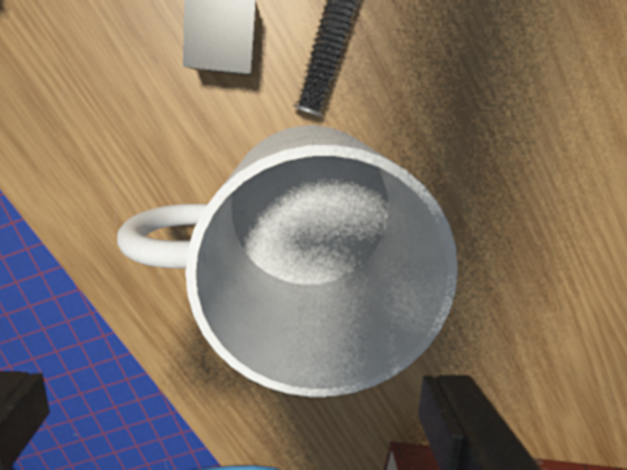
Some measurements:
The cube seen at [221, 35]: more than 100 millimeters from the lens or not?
Yep
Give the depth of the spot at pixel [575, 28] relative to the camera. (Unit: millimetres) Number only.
223
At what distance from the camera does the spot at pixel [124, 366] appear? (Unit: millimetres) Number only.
267
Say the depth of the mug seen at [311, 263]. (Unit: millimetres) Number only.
248
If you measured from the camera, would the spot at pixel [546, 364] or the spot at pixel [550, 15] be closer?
spot at pixel [550, 15]
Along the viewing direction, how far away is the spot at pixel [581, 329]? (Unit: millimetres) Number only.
273
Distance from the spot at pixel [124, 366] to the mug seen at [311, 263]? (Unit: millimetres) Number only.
133
